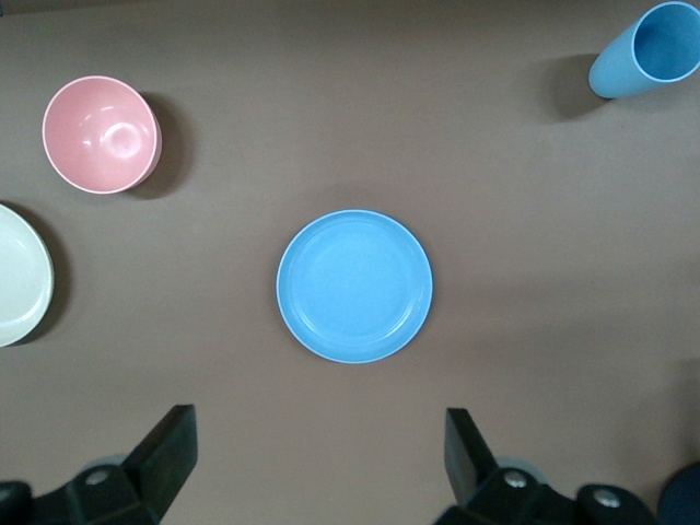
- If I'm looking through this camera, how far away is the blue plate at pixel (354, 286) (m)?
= 0.556
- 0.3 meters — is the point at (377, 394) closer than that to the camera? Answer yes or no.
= No
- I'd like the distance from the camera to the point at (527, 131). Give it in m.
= 0.538
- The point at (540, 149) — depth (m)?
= 0.540
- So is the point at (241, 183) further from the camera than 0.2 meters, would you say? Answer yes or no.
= Yes
